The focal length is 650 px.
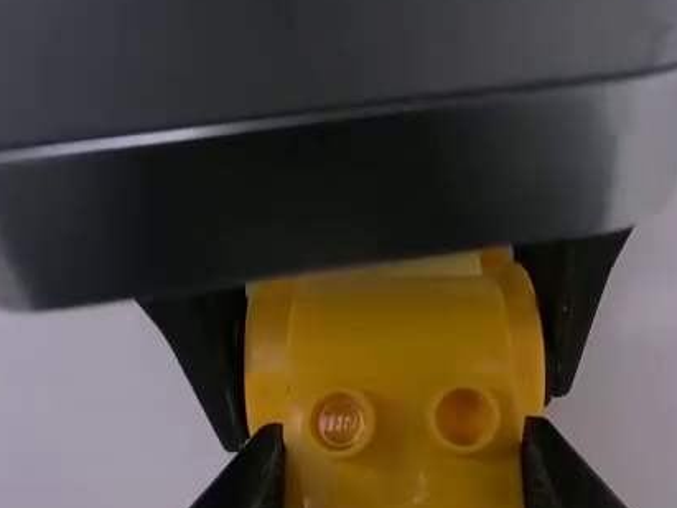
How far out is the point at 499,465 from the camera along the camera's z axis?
0.272ft

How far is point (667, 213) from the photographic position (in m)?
0.15

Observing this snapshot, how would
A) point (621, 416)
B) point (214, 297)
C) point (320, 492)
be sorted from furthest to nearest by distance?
point (621, 416)
point (214, 297)
point (320, 492)

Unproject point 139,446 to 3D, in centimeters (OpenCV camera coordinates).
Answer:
(-4.2, 4.0, 14.3)

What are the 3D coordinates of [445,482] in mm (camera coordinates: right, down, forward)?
(14, 29, 82)

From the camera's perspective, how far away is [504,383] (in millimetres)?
88

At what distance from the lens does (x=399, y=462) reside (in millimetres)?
84

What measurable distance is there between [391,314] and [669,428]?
0.08 m

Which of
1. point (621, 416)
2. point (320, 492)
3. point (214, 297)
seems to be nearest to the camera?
point (320, 492)

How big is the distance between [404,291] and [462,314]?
10 mm

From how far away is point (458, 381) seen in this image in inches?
3.48

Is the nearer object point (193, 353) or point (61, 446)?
point (193, 353)

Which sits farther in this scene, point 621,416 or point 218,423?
point 621,416

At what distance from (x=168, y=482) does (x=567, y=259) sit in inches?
3.68

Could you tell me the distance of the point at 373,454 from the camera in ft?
0.28

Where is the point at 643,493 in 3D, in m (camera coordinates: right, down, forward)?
(0.064, 0.051, 0.132)

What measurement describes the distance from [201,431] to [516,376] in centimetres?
7.6

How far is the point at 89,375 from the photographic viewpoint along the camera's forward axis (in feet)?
0.49

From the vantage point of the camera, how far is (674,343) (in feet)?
0.46

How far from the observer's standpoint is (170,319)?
0.10 metres

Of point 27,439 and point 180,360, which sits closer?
point 180,360

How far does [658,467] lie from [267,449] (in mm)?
94
